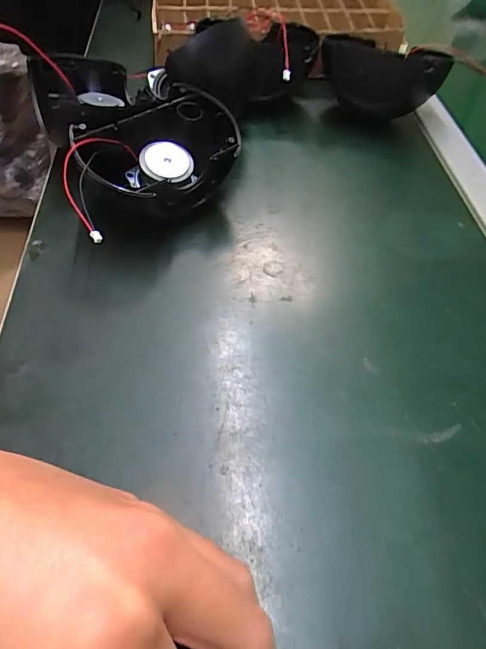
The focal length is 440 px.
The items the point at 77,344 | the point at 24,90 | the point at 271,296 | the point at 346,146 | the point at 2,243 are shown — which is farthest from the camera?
the point at 2,243

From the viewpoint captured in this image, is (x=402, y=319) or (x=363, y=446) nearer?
(x=363, y=446)

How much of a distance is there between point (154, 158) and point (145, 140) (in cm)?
2.3

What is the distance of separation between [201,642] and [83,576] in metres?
0.045

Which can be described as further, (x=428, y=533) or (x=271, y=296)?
(x=271, y=296)

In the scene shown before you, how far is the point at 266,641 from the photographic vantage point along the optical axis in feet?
0.435

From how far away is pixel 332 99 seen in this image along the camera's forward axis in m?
0.516

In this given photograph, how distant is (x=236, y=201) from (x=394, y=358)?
20.0 cm

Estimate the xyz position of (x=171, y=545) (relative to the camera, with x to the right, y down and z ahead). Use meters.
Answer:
(-0.020, 0.063, 0.124)

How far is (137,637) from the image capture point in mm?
104

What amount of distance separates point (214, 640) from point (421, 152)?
471 millimetres

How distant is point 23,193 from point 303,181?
1.034m

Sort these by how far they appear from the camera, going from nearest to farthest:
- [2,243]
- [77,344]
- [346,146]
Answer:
[77,344] → [346,146] → [2,243]

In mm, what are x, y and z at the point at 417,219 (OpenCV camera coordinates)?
(160, -97, 402)

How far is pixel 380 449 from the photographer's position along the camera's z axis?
0.267 meters

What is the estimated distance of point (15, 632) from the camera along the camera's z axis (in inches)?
3.95

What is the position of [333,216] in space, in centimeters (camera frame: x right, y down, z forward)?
(8.4, -10.1, 40.6)

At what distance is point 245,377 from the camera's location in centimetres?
29.4

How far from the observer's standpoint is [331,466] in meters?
0.259

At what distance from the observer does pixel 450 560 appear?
0.760 feet

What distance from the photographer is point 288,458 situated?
0.854ft

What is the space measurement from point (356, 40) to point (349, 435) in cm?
43.8

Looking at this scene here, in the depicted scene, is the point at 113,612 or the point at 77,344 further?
the point at 77,344
